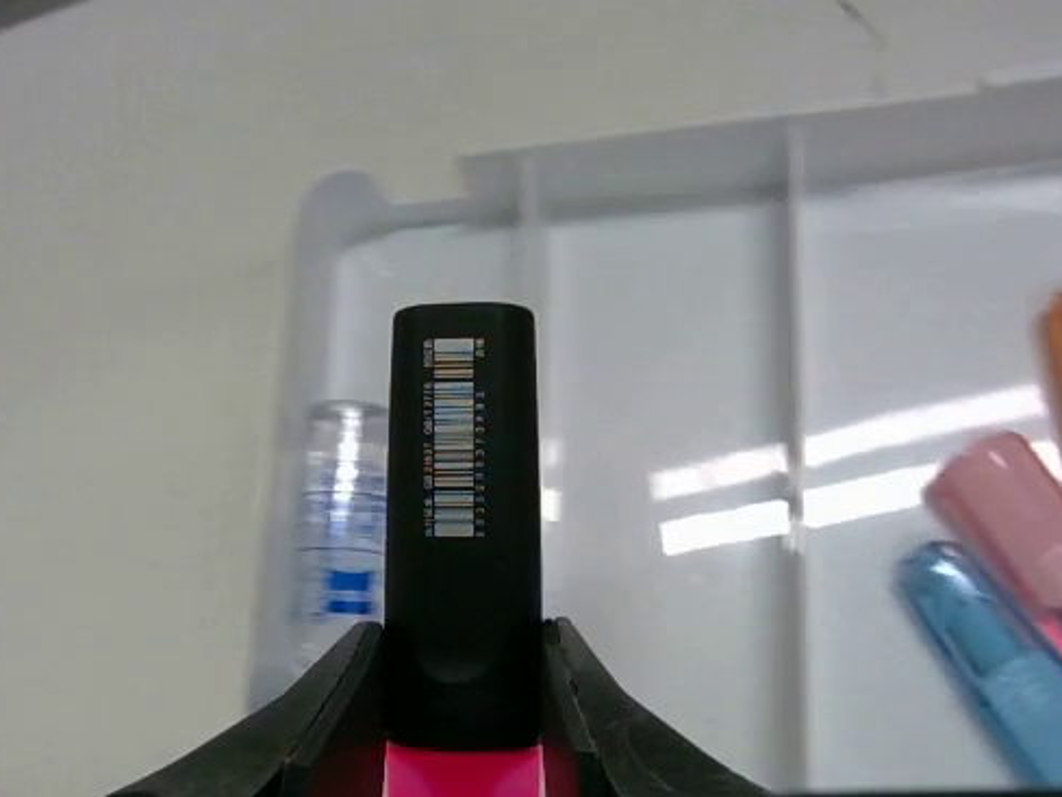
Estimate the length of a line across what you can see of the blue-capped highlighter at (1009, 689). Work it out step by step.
Actual size ≈ 2.5 cm
Edges: (980, 713), (1056, 652)
Size in the image = √((1056 - 980)² + (713 - 652)²) = 97 px
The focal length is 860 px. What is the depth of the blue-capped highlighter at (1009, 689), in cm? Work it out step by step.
Distance = focal length · actual size / size in the image = 860 · 2.5 / 97 = 22.2 cm
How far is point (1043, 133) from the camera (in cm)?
24.4
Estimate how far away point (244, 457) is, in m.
0.312
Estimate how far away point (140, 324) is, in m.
0.336
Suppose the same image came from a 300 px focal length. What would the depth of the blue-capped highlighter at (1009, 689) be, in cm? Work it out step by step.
Distance = focal length · actual size / size in the image = 300 · 2.5 / 97 = 7.7 cm
